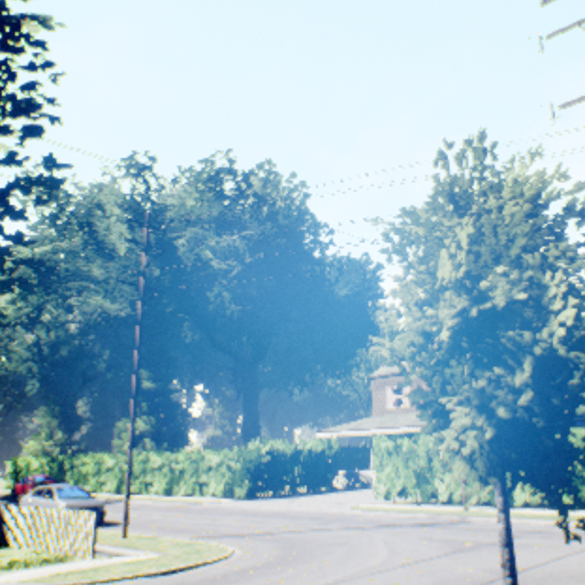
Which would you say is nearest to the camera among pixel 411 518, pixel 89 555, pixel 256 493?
pixel 89 555

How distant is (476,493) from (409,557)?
7968 millimetres

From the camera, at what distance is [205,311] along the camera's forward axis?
6732 centimetres

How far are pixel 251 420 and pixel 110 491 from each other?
27.8 meters

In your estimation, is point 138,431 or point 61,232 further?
point 61,232

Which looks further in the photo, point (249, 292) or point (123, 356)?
point (123, 356)

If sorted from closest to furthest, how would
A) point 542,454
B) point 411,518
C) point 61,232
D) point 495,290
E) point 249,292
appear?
1. point 495,290
2. point 542,454
3. point 411,518
4. point 249,292
5. point 61,232

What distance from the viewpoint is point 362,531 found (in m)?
21.3

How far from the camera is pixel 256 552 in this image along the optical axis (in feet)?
59.5

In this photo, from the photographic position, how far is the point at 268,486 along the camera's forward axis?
4010 centimetres

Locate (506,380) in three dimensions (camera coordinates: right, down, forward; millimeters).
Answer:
(2661, 1067, 7289)

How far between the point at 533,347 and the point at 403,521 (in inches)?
718

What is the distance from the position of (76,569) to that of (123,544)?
4129mm

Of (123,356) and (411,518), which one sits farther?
(123,356)

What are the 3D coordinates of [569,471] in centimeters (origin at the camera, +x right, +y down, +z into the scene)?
(391, 248, 836)

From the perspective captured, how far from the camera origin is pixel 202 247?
65326 mm

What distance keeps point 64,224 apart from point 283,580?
70.9 meters

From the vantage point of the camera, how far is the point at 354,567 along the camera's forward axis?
15072mm

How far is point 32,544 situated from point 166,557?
19.8ft

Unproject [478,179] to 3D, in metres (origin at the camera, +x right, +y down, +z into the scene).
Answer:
(2.95, -1.78, 9.08)

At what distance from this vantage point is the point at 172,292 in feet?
224

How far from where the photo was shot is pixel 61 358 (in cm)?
7809

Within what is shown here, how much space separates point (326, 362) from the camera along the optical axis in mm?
73466
